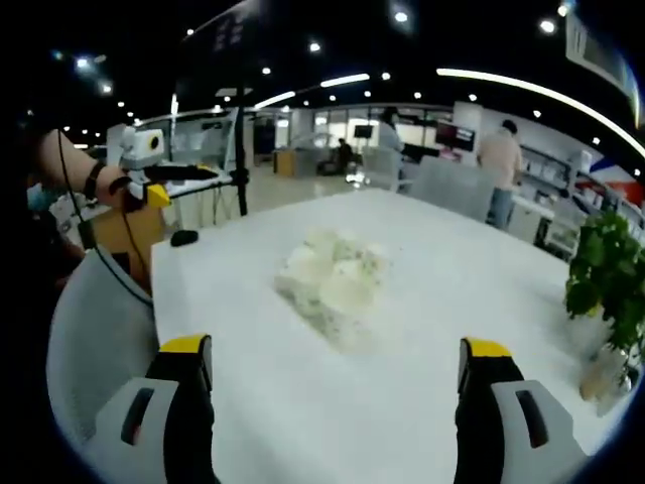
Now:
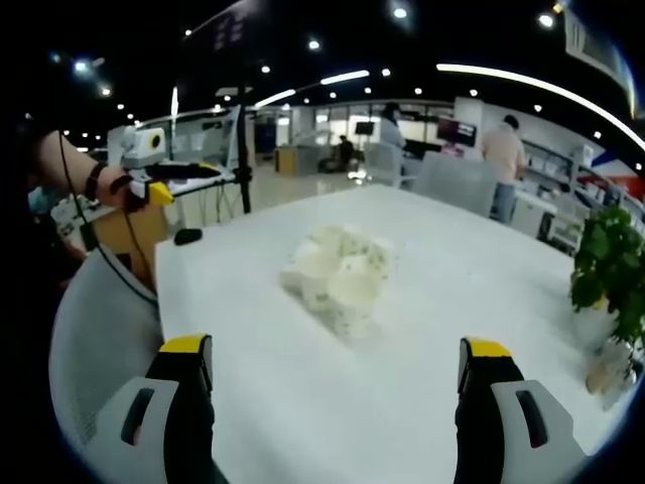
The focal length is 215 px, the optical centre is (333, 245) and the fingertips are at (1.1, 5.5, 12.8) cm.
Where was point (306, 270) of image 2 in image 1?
[299, 275]
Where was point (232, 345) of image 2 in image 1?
[229, 346]
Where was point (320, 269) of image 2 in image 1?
[313, 274]
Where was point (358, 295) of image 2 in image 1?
[350, 300]
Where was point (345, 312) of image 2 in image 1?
[335, 317]
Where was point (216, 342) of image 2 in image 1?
[213, 343]
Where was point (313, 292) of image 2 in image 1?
[306, 297]
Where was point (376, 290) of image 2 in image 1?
[368, 296]
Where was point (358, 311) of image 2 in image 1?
[349, 316]
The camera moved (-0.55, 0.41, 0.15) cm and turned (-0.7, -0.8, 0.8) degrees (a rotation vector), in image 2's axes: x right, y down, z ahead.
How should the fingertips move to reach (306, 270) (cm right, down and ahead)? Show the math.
In image 1: (299, 275)
Lens distortion: small
Corrected for the turn = (299, 275) rotated by (0.7, 0.8, -0.8) degrees = (303, 273)
Shift in x = 303 - 306 = -3 px, too small to triangulate
Depth by eye ~ 31.6 cm
Right of the camera = (x - centre x) * depth / focal length = (306 - 333) * 31.6 / 215 = -4.0 cm
Down from the camera = (y - centre y) * depth / focal length = (270 - 245) * 31.6 / 215 = 3.7 cm
Offset = (right, down, depth) - fingertips = (-4.0, 3.7, 31.6) - (1.1, 5.5, 12.8) = (-5.1, -1.8, 18.8) cm
If I closed now, would that point be between the fingertips? no
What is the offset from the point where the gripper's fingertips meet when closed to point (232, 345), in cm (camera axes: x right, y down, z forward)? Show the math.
In image 1: (229, 346)
Lens distortion: too large to triangulate
Depth by eye ~ 26.5 cm
Right of the camera ~ -14.8 cm
Down from the camera ~ 14.7 cm
Offset = (right, down, depth) - fingertips = (-14.8, 14.7, 26.5) - (1.1, 5.5, 12.8) = (-15.9, 9.2, 13.7) cm
If I closed now, would that point be between the fingertips? no
